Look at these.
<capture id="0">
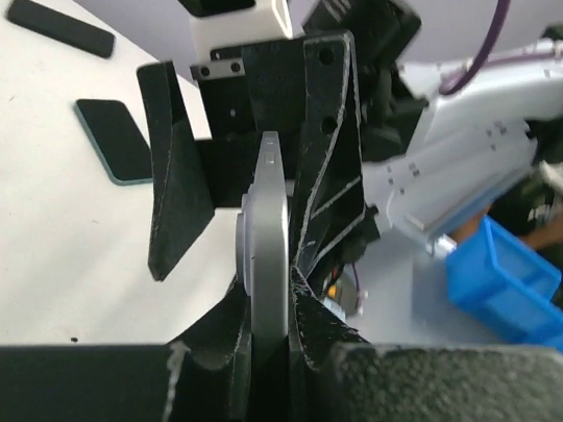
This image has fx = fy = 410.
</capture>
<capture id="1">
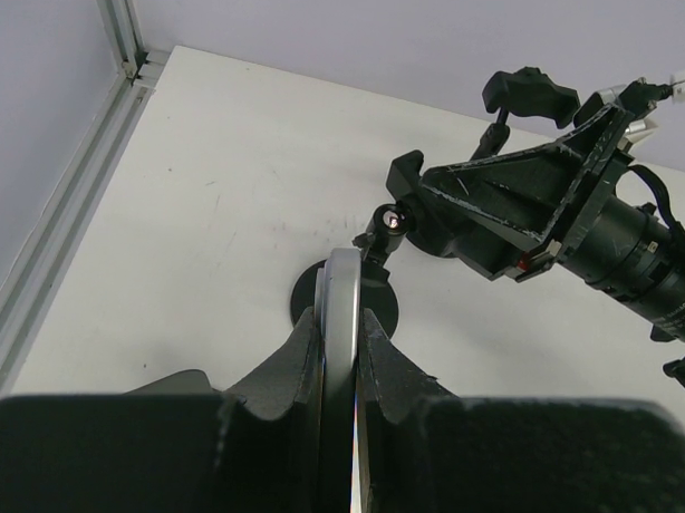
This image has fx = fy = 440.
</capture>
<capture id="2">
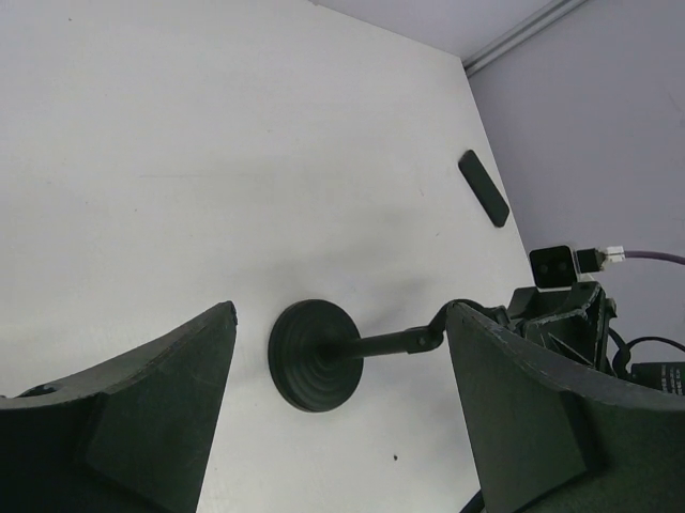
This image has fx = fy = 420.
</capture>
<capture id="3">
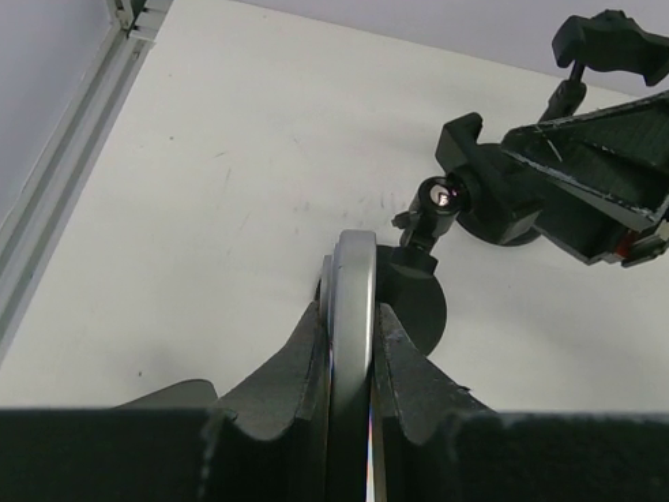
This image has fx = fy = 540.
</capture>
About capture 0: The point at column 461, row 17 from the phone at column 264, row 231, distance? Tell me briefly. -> Close to 27.6 in.
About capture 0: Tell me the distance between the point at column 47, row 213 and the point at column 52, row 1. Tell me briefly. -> Straight line: 17.4 in.
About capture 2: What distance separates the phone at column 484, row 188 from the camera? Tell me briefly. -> 30.0 in.
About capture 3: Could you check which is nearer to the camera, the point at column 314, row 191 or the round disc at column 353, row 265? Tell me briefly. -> It looks like the round disc at column 353, row 265 is nearer.
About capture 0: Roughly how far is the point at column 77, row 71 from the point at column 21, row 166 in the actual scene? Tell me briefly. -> About 8.4 in.
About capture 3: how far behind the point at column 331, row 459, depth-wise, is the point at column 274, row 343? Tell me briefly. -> Just about 13.0 in.
